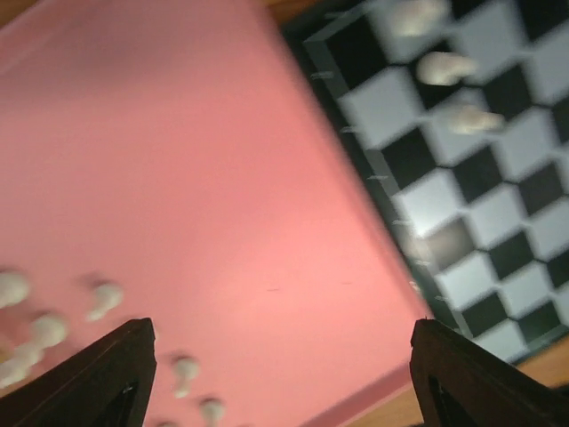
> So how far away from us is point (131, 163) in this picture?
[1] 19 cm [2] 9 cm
1
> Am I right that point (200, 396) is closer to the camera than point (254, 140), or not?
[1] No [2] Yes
1
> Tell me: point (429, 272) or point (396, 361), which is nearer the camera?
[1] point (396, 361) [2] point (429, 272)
2
